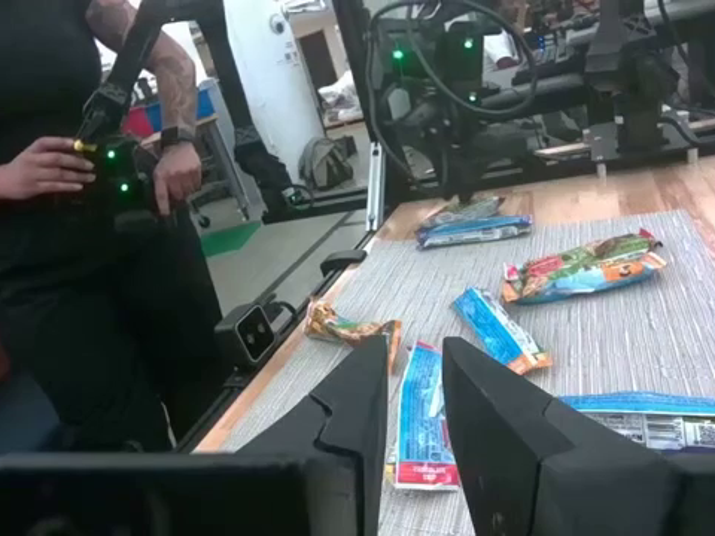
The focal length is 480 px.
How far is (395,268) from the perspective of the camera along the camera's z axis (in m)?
0.58

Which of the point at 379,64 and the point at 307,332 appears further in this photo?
the point at 379,64

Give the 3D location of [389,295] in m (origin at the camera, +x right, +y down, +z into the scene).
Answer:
(0.035, 0.029, 0.516)

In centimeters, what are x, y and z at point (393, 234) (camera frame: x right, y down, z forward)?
(5.1, -4.7, 67.7)

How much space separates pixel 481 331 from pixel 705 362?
0.15 m

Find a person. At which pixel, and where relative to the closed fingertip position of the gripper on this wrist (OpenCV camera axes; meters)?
(42, 166), offset (-0.414, -0.149, 0.513)

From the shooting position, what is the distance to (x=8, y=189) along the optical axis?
0.62 meters

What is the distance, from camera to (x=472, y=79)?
22.30 inches

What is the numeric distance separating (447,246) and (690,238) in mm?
250

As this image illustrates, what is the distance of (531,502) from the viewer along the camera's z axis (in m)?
0.06

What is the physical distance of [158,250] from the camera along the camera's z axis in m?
0.80

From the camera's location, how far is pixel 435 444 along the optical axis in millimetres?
292

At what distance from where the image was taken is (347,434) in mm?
63

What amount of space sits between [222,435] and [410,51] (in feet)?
1.45

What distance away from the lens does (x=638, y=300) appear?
1.254ft

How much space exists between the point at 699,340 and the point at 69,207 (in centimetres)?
74.0

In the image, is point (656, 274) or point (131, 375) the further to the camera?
point (131, 375)

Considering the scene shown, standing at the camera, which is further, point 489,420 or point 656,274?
point 656,274
